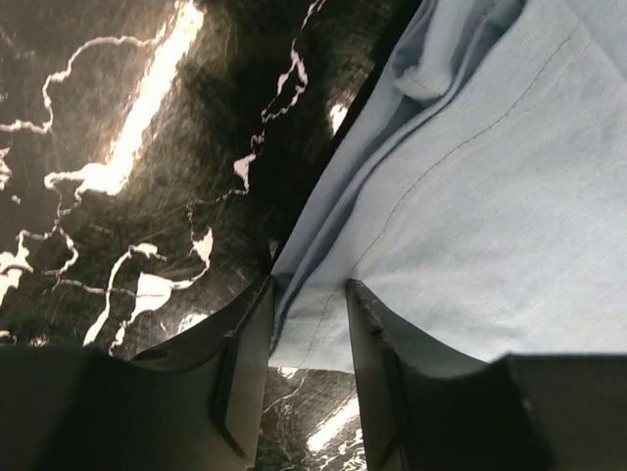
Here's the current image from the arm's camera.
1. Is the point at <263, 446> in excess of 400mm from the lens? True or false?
False.
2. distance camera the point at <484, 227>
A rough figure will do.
~146mm.
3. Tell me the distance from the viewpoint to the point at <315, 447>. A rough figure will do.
~223mm.
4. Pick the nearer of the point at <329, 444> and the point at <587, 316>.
The point at <587, 316>.
